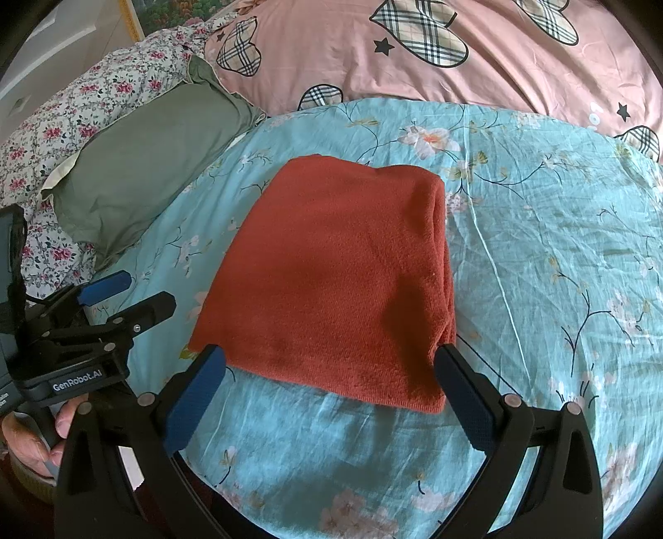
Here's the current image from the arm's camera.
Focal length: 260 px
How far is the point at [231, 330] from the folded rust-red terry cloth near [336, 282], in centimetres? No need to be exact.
10 cm
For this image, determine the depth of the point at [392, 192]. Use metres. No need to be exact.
0.27 m
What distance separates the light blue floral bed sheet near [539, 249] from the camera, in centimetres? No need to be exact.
20 cm
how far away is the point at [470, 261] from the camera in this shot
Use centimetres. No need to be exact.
22 cm
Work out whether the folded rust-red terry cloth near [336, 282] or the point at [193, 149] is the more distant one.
the point at [193, 149]
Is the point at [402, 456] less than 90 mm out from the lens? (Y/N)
N
